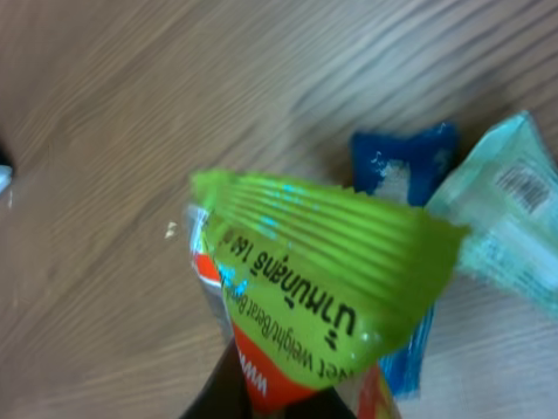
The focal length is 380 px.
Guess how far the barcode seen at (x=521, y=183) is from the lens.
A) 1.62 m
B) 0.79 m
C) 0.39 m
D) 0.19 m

D)

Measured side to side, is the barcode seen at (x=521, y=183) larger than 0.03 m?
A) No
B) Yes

A)

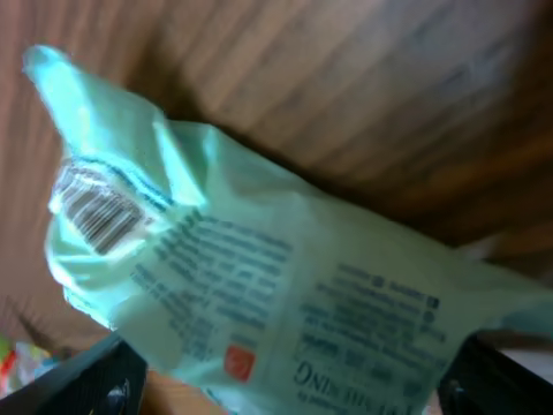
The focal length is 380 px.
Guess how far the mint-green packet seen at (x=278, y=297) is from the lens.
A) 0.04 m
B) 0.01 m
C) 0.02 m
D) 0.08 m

D)

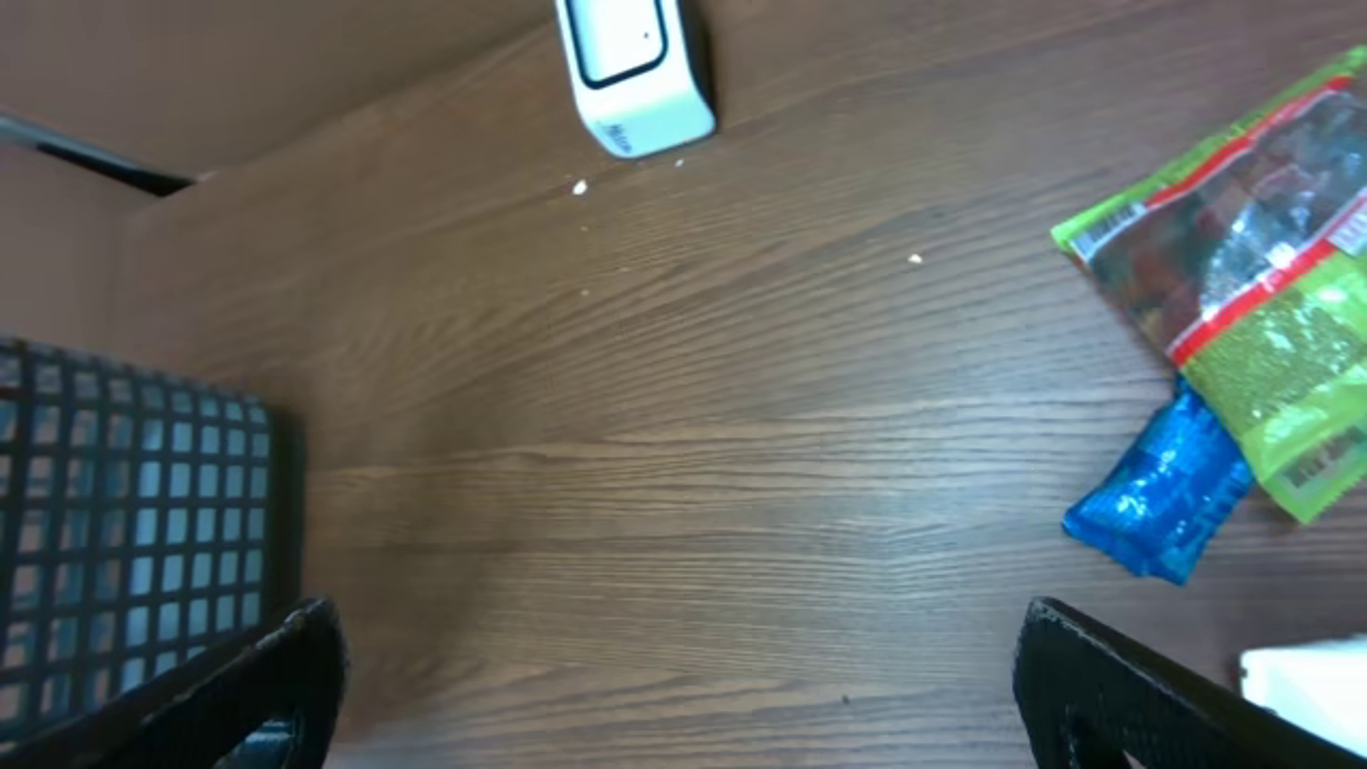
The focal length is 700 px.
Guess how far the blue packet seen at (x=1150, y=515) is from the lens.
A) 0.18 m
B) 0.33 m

B)

